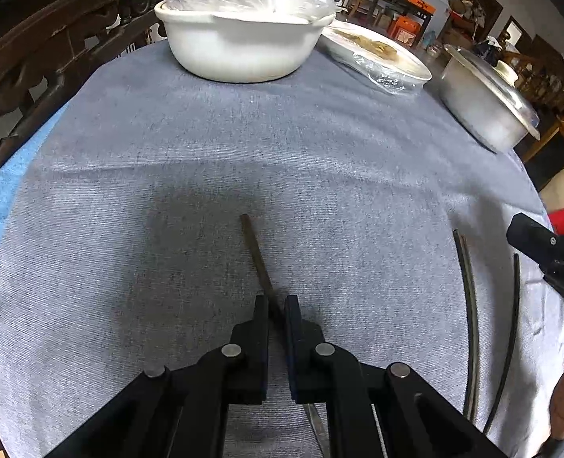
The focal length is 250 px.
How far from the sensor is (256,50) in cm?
17.1

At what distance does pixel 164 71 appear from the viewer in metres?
0.203

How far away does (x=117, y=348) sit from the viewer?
0.098 meters

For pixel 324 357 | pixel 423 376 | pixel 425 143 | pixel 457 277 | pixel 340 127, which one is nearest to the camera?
pixel 324 357

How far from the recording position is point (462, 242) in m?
0.176

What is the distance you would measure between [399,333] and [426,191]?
0.128 m

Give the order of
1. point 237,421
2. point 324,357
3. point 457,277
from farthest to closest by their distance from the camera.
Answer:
1. point 457,277
2. point 237,421
3. point 324,357

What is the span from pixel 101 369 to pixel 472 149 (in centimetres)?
45.5

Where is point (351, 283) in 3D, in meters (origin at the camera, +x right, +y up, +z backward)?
(0.042, -0.033, -0.141)

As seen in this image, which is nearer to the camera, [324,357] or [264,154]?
[324,357]

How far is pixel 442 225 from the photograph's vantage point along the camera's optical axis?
0.178 metres

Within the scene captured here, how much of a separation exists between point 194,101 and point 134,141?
66 millimetres

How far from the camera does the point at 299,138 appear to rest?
18.4 centimetres

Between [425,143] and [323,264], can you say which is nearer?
[323,264]

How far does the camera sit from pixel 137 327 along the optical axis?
0.106 m

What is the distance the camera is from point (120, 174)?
0.466ft

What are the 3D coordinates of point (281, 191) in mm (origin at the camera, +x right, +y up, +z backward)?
(0, 25, -159)

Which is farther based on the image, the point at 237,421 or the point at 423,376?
the point at 423,376

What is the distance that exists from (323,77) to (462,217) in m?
0.211

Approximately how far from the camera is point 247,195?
15.3 centimetres

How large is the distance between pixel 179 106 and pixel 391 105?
0.231 metres

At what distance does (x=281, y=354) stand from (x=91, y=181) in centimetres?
17.2

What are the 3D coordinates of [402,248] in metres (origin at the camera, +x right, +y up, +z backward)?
(0.086, -0.013, -0.159)
